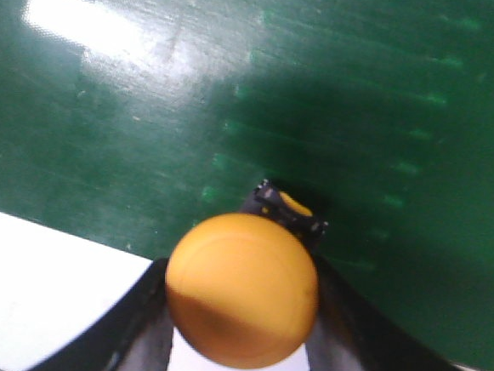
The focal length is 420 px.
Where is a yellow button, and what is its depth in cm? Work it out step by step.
Location: (241, 281)
Edge pixels: (241, 214), (241, 368)
Size in the image = 368 - 214 = 154 px
True size ≈ 3.6 cm
Distance from the camera = focal length · true size / size in the image = 420 · 3.6 / 154 = 9.8 cm
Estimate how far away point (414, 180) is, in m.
0.174
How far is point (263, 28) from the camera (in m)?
0.161
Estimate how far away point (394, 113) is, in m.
0.168
